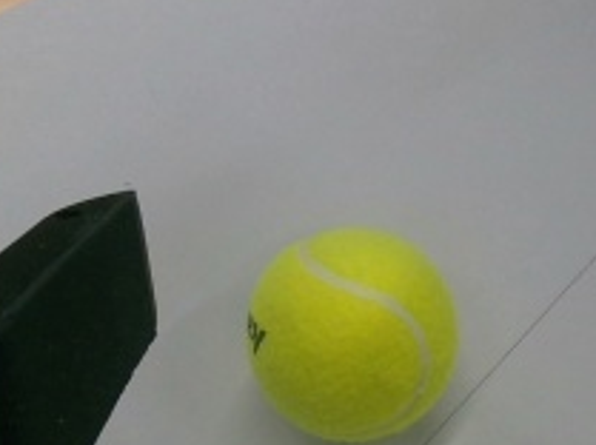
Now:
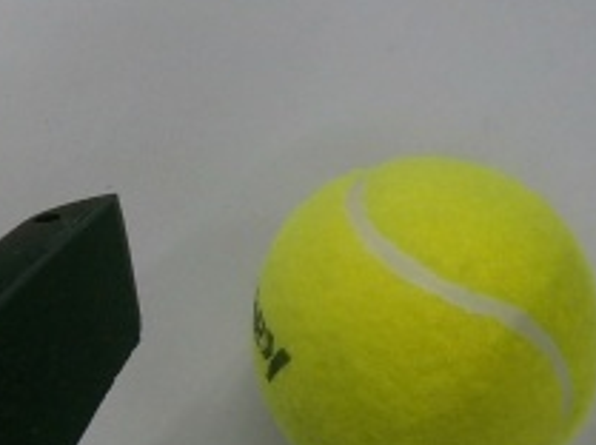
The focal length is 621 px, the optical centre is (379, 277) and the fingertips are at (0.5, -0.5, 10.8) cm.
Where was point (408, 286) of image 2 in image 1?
[328, 284]
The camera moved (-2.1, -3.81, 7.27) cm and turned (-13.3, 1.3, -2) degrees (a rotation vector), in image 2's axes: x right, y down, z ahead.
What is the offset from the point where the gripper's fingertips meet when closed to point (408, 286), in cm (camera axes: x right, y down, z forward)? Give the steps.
In image 1: (328, 284)
Lens distortion: small
Corrected for the turn = (328, 284) rotated by (13.3, -1.3, 2) degrees = (315, 135)
Shift in y = 135 - 286 = -151 px
Pixels from centre = 135 - 277 = -142 px
Depth = (focal length * move down - pixels from centre * move ahead) / shift = (621 * (-3.81) - (-142) * 7.27) / (-151) = (-2366.01 - (-1032.34)) / (-151) = -1333.67 / (-151) = 8.8 cm
Right of the camera = (x - centre x) * depth / focal length = (408 - 379) * 8.8 / 621 = 0.4 cm
Down from the camera = (y - centre y) * depth / focal length = (286 - 277) * 8.8 / 621 = 0.1 cm
Offset = (right, down, depth) - fingertips = (0.4, 0.1, 8.8) - (0.5, -0.5, 10.8) = (-0.1, 0.6, -2.0) cm
Between the fingers? yes
